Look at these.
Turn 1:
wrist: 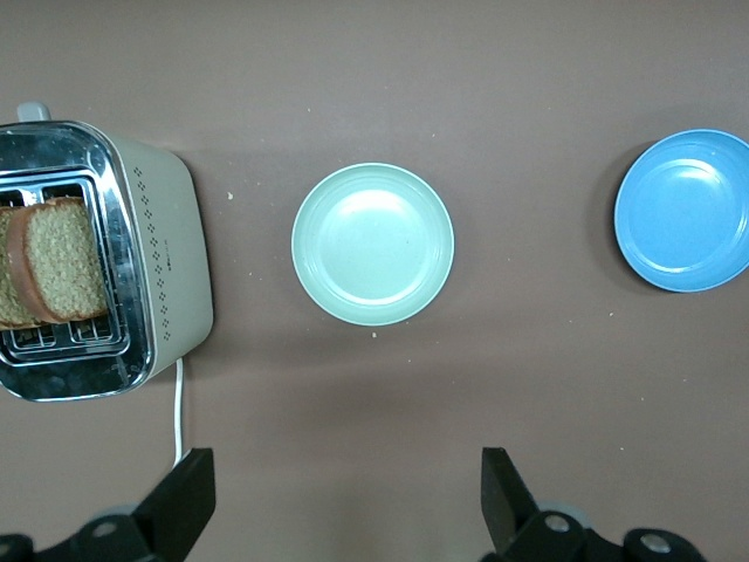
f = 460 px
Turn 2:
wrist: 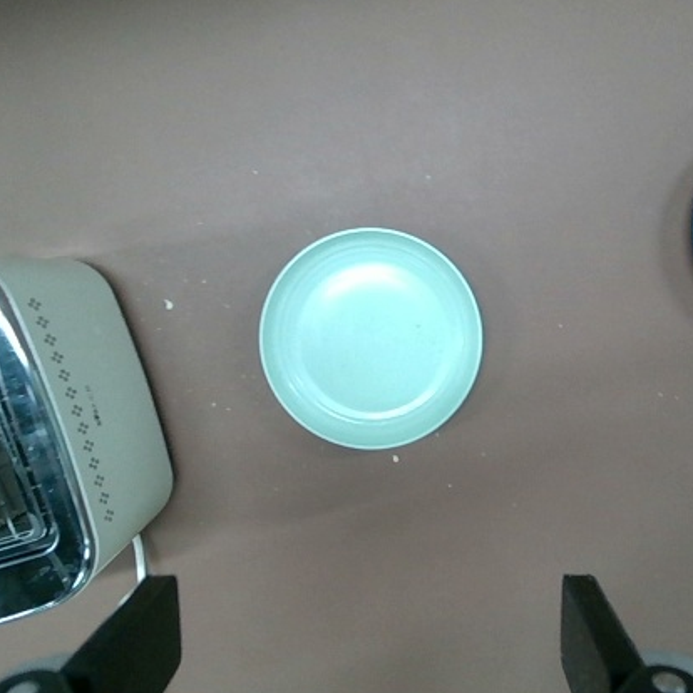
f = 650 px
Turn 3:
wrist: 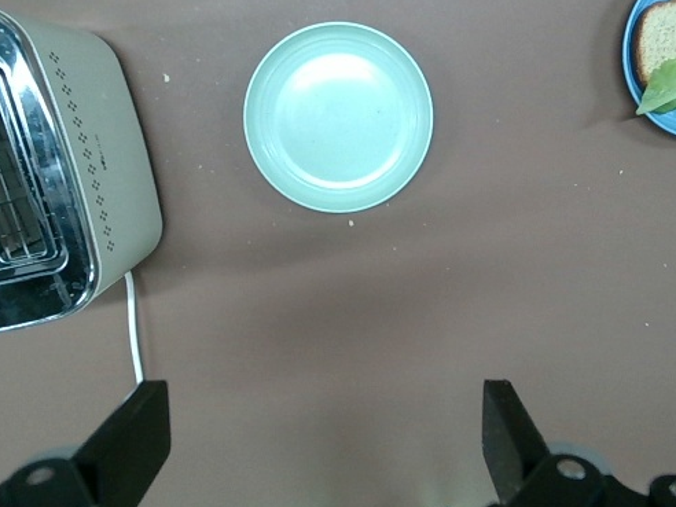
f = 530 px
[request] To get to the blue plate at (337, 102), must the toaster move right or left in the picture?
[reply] right
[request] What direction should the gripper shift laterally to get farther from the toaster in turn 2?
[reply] right
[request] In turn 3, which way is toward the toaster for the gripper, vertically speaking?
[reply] up
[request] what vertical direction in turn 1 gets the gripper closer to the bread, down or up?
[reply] up
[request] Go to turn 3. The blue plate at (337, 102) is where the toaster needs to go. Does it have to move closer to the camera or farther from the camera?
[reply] farther
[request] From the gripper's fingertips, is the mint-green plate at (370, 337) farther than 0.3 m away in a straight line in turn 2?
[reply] yes
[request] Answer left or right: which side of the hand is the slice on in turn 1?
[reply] left
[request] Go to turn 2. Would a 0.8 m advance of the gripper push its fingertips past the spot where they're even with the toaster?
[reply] yes
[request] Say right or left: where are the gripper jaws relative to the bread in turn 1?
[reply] right
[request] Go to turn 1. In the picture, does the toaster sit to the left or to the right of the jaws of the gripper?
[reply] left
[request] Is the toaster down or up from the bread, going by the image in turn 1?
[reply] up
